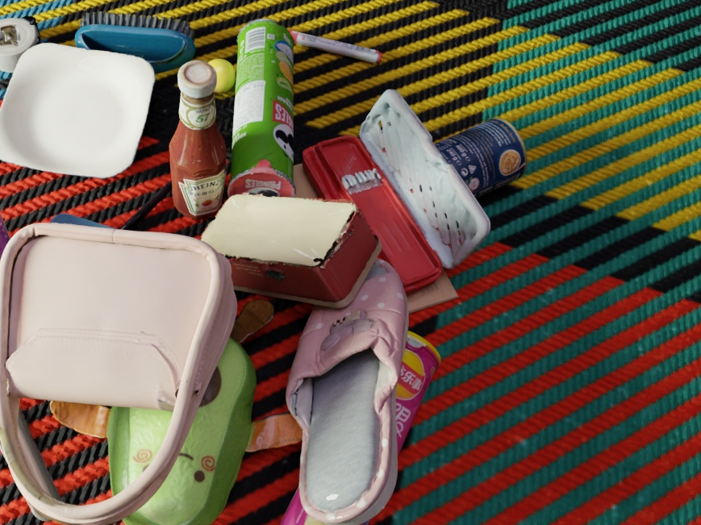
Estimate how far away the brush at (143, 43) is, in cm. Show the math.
Opposite edges: (74, 35), (195, 48)
Real size across the view: about 14.6 cm
Size in the image = sqrt((195 - 74)^2 + (48 - 35)^2) = 122 px
Focal length: about 740 px
Distance from the camera = focal length * real size / size in the image = 740 * 14.6 / 122 = 88.6 cm
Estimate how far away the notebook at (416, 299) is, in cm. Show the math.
Opposite edges: (301, 163), (434, 306)
Real size across the view: about 21.2 cm
Size in the image = sqrt((434 - 301)^2 + (306 - 163)^2) = 195 px
Distance from the camera = focal length * real size / size in the image = 740 * 21.2 / 195 = 80.5 cm
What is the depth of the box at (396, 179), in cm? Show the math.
Opposite edges: (326, 140), (431, 283)
Real size across the view: about 18.6 cm
Size in the image = sqrt((431 - 326)^2 + (283 - 140)^2) = 177 px
Distance from the camera = focal length * real size / size in the image = 740 * 18.6 / 177 = 77.8 cm
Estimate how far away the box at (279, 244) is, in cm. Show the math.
Opposite edges: (202, 234), (375, 260)
Real size across the view: about 16.9 cm
Size in the image = sqrt((375 - 202)^2 + (260 - 234)^2) = 175 px
Distance from the camera = focal length * real size / size in the image = 740 * 16.9 / 175 = 71.5 cm
